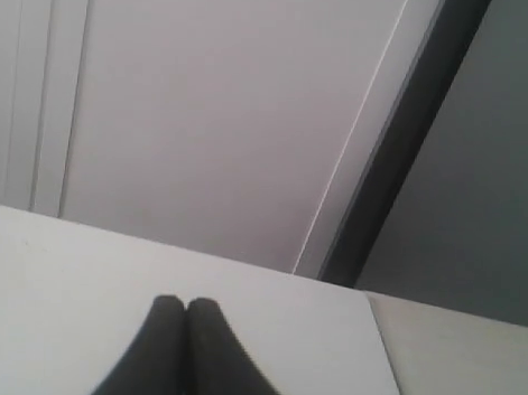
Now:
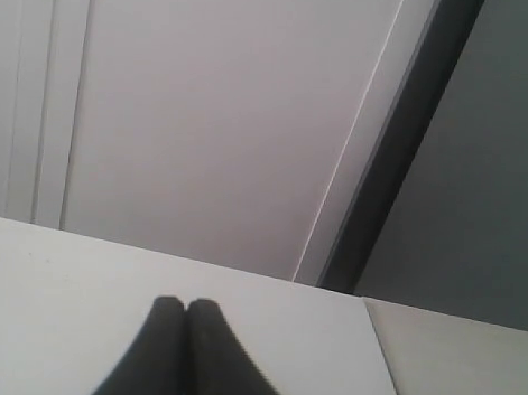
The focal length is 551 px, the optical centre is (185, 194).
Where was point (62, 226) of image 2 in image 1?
[60, 214]
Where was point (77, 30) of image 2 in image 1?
[77, 16]
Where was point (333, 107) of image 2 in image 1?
[337, 98]
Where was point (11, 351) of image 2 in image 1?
[6, 345]
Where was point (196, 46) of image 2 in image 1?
[198, 34]
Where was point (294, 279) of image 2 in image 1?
[294, 271]
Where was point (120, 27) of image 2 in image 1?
[121, 13]
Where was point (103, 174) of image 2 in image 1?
[103, 163]
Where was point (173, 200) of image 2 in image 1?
[173, 191]
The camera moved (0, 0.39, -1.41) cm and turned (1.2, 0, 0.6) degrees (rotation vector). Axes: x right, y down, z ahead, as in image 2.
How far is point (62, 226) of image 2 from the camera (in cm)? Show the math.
Match in image 1: (60, 214)
Lens distortion: small
Corrected for the turn = (60, 214) rotated by (-1.2, 0, -0.6) degrees = (60, 227)
Parallax in x = 60 - 62 = -2 px, too small to triangulate
Depth by eye ~ 127.5 cm
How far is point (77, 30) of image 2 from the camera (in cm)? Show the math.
Match in image 1: (77, 16)
Lens distortion: small
Corrected for the turn = (77, 16) rotated by (-1.2, 0, -0.6) degrees = (76, 30)
Parallax in x = 76 - 77 = -1 px, too small to triangulate
Depth by eye ~ 107.3 cm
